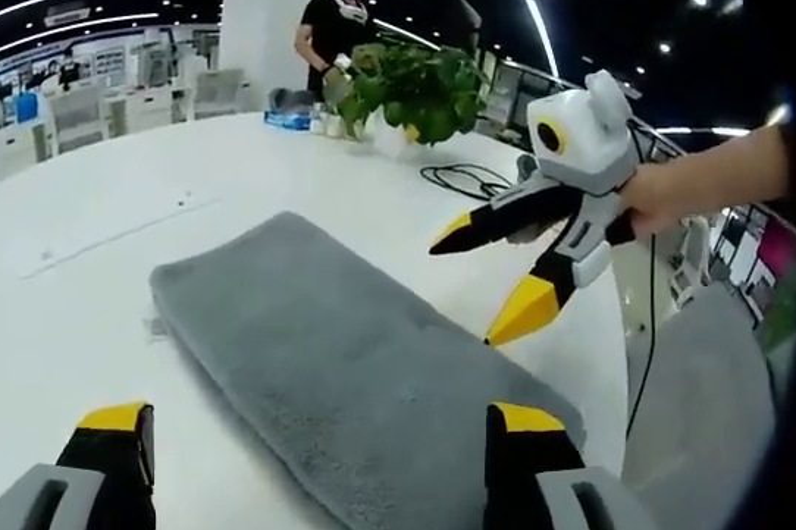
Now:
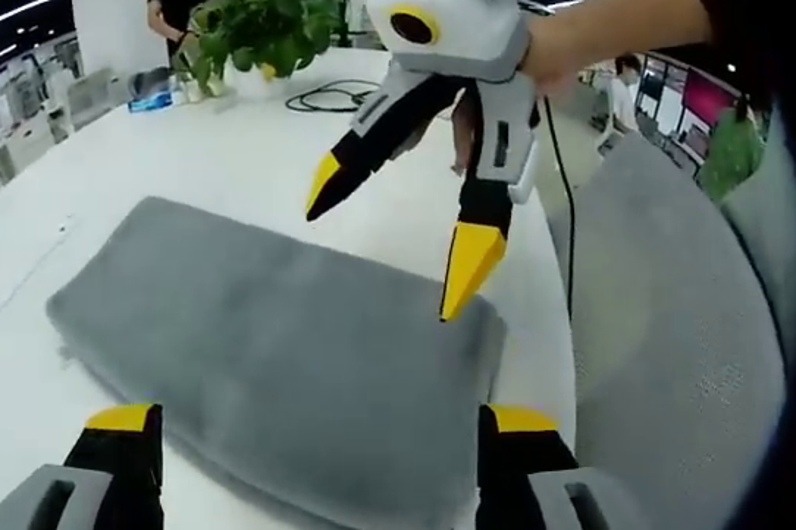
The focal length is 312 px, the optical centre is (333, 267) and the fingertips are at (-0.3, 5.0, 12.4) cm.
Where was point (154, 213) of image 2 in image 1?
[292, 229]
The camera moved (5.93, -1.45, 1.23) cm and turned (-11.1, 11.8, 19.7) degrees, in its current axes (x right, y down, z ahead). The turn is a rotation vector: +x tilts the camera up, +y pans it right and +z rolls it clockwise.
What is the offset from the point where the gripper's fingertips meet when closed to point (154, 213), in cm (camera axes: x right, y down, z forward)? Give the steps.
Match in image 1: (292, 229)
Lens distortion: too large to triangulate
Estimated depth ≈ 27.9 cm
Right of the camera ≈ -18.3 cm
Down from the camera ≈ -5.5 cm
From the fingertips = (right, down, depth) − fingertips = (-18.3, -5.5, 27.9) − (-0.3, 5.0, 12.4) = (-18.0, -10.5, 15.5) cm
Would closing now pinch that exact spot? no
